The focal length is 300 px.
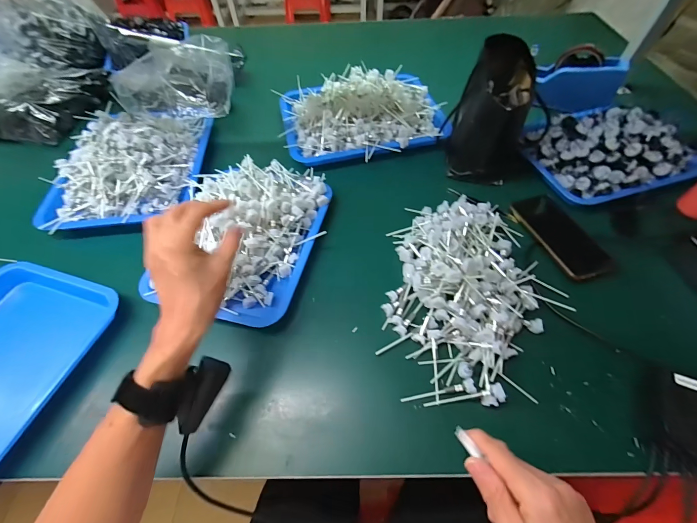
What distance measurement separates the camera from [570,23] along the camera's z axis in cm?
110.4

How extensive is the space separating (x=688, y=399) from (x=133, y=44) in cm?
118.1

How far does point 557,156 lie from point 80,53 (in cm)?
121.9

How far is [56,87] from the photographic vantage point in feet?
2.305

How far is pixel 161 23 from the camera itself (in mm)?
918

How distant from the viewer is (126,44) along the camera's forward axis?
0.727 meters

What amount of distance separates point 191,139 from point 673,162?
0.922 meters

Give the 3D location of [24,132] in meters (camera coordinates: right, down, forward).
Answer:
(-0.719, -0.286, 0.676)

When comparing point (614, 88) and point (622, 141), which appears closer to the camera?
point (622, 141)

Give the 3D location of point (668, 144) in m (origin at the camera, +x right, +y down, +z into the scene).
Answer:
(0.535, -0.196, 0.509)

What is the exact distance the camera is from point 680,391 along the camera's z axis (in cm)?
32.2

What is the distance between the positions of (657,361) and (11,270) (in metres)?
0.889

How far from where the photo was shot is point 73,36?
0.825 meters

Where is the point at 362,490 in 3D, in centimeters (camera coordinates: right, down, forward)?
(2.3, 37.5, 49.8)

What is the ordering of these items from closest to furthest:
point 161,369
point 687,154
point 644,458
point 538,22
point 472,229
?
point 161,369 < point 644,458 < point 472,229 < point 687,154 < point 538,22

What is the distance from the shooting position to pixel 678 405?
0.320 m

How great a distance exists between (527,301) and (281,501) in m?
0.471

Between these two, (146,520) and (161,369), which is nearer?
(161,369)

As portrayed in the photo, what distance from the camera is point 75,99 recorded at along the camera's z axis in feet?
2.399

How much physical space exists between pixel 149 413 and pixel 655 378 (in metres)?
0.516

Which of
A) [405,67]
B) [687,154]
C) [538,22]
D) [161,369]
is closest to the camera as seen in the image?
[161,369]

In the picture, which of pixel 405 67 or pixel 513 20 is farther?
pixel 405 67

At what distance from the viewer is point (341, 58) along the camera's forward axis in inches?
81.05
